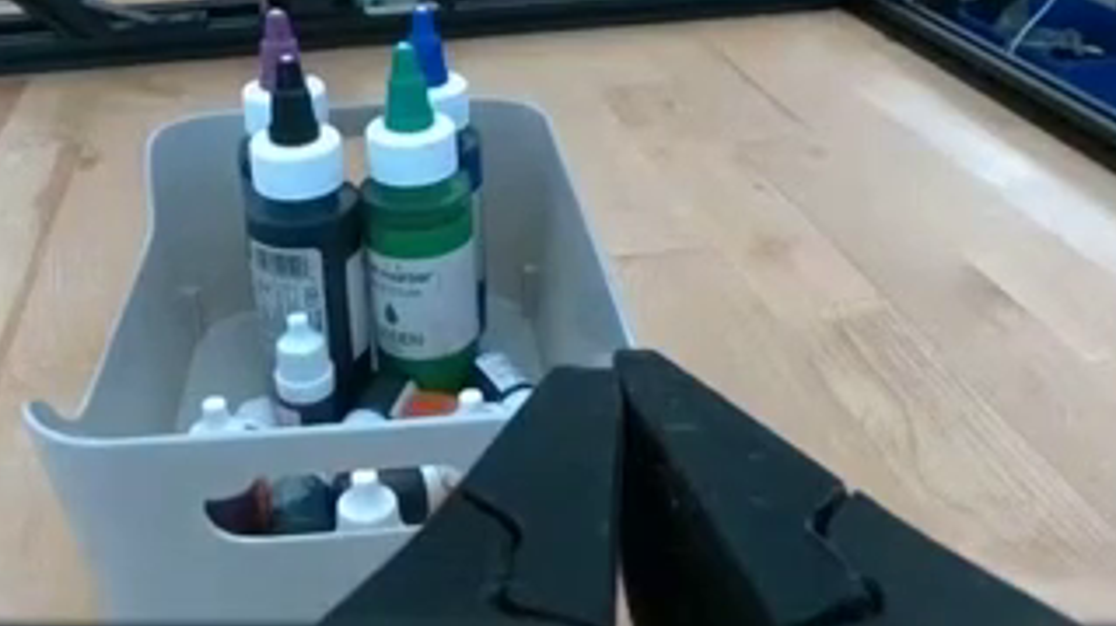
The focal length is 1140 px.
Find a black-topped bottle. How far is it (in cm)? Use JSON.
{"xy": [306, 211], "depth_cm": 33.7}
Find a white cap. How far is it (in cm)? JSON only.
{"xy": [306, 365], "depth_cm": 34.2}
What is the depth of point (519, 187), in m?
0.396
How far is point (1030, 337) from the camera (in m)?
0.415
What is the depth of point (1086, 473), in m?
0.346
